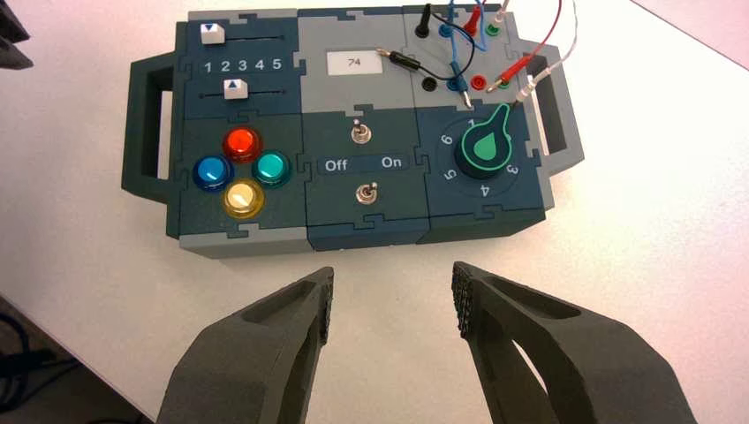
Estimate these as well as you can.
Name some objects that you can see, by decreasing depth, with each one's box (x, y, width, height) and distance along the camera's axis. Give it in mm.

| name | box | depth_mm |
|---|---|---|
| blue test lead | [450, 61, 23, 48] | 331 |
| red test lead | [486, 0, 76, 93] | 329 |

